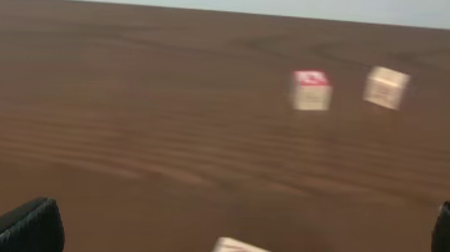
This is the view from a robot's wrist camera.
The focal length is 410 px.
**Imagine arms parked at each side of the frame. Which arm, left or right, would need to stretch more to reach the numbered block at 386,81?**
Left.

**If the photo were rotated 90 degrees counterclockwise, would the cube at 311,89 appear below or above the numbered block at 386,81?**
Below.

